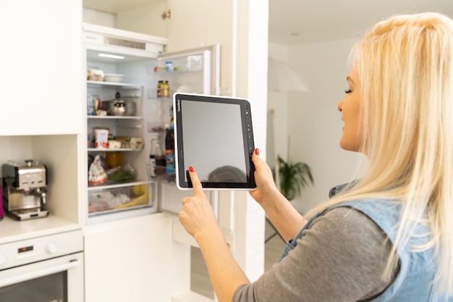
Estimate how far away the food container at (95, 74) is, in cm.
250.9
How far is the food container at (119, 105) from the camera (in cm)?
269.3
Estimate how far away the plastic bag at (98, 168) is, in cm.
254.3
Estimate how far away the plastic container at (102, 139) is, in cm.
257.4
